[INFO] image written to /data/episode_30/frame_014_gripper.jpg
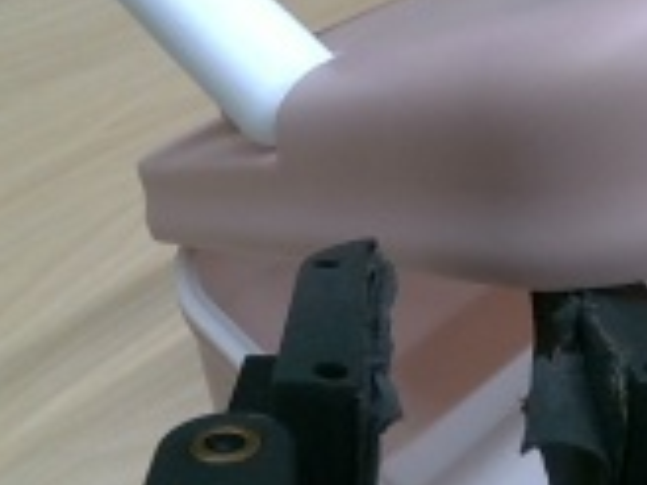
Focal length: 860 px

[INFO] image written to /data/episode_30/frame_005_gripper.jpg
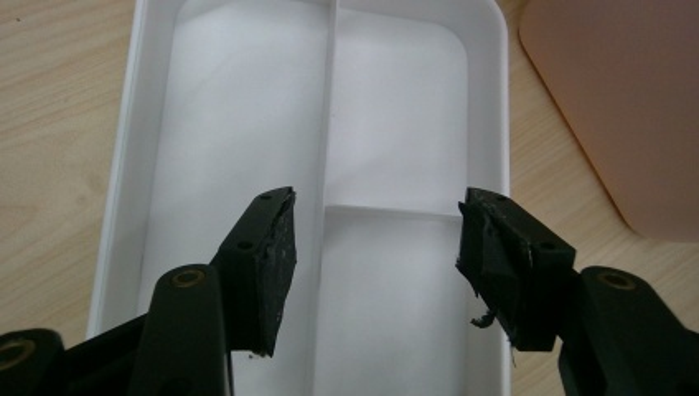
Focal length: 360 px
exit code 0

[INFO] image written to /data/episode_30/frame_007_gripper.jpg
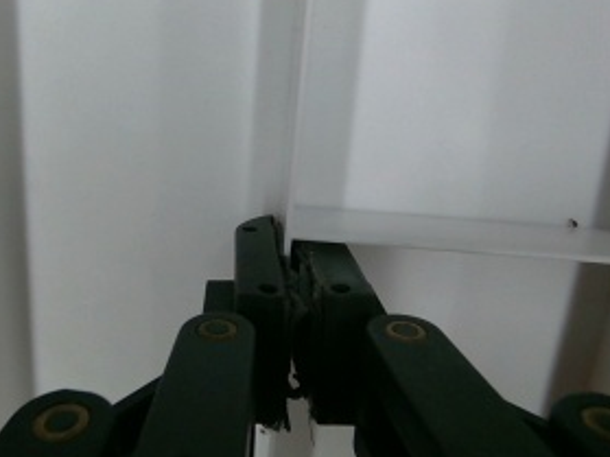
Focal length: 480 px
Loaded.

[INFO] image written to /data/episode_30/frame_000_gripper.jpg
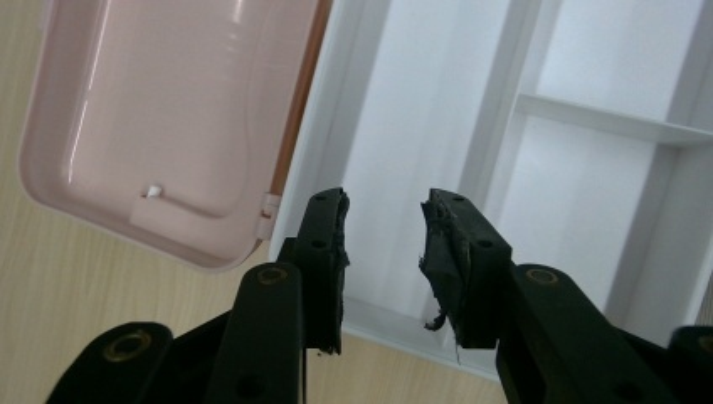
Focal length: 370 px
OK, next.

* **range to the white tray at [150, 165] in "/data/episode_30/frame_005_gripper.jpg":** 6 in.
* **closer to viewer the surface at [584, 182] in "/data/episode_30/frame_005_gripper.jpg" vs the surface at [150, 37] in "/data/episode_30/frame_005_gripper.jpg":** The surface at [150, 37] in "/data/episode_30/frame_005_gripper.jpg".
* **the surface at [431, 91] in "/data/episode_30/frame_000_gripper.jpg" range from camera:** 7 in.
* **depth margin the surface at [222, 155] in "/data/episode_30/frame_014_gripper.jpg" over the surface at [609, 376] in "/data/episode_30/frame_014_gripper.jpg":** 3 in.
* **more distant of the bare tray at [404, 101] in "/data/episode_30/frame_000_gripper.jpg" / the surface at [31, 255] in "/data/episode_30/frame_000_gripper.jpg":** The surface at [31, 255] in "/data/episode_30/frame_000_gripper.jpg".
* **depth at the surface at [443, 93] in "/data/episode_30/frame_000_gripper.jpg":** 7 in.
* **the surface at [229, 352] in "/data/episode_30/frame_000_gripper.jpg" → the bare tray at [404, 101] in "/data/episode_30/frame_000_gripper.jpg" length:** 6 in.
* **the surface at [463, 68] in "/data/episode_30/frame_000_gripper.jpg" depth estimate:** 7 in.
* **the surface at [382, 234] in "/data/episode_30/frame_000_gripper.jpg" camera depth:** 7 in.
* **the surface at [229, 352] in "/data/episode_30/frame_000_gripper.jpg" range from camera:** 2 in.
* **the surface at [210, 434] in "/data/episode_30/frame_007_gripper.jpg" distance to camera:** 2 in.
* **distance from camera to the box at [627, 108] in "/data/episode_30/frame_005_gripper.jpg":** 6 in.
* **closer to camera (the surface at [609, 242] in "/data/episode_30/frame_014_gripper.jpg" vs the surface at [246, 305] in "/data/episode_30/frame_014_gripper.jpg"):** The surface at [609, 242] in "/data/episode_30/frame_014_gripper.jpg".
